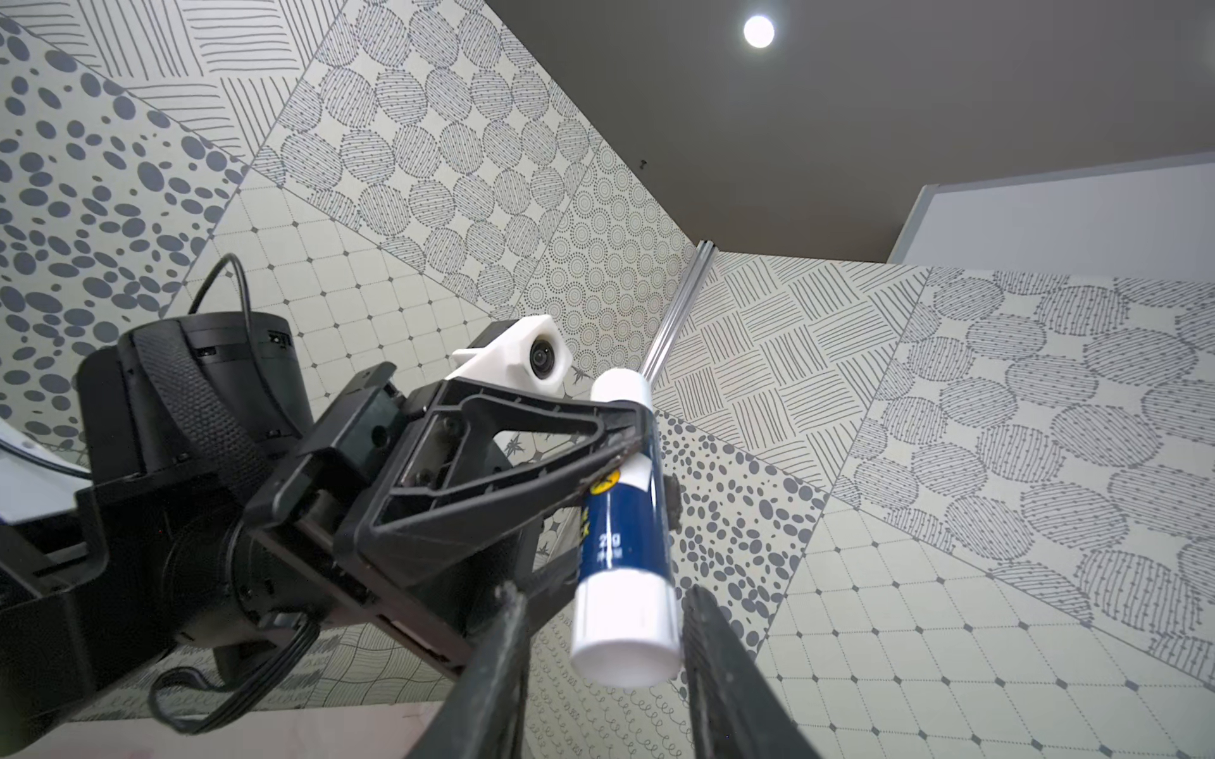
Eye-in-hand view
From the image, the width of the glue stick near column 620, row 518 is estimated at 2.1 centimetres.
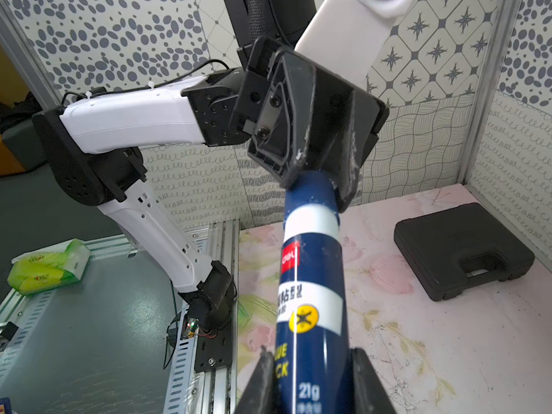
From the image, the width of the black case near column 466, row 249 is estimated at 24.0 centimetres.
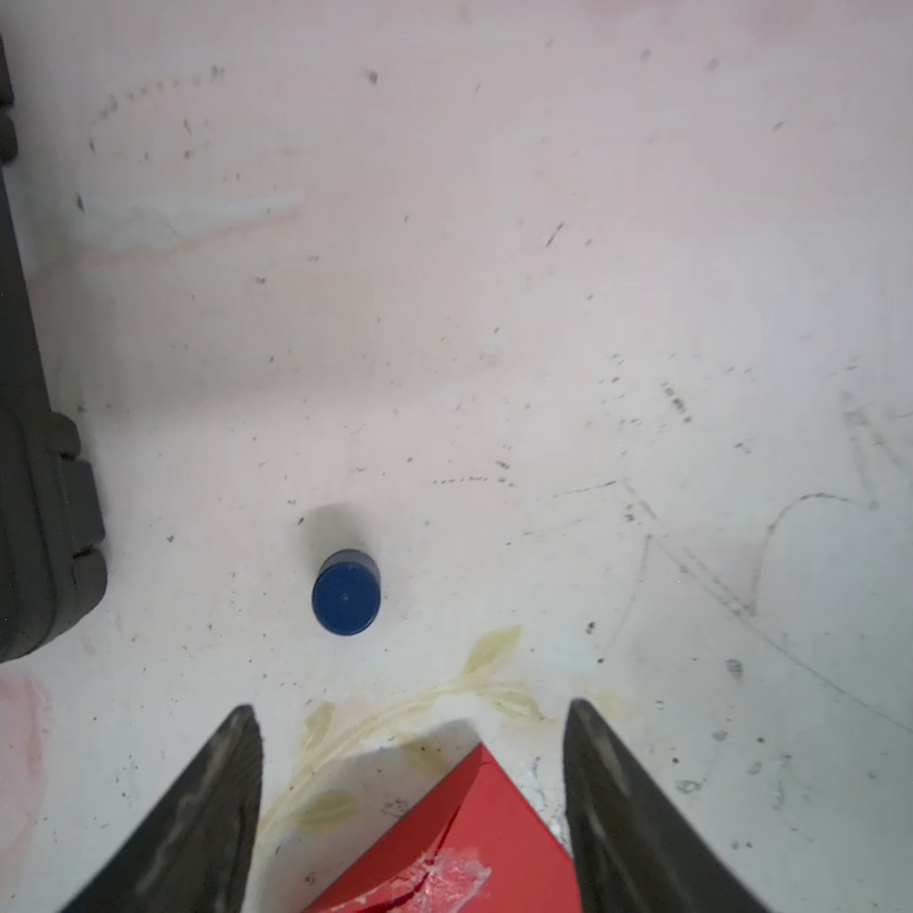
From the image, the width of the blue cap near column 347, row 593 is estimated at 2.5 centimetres.
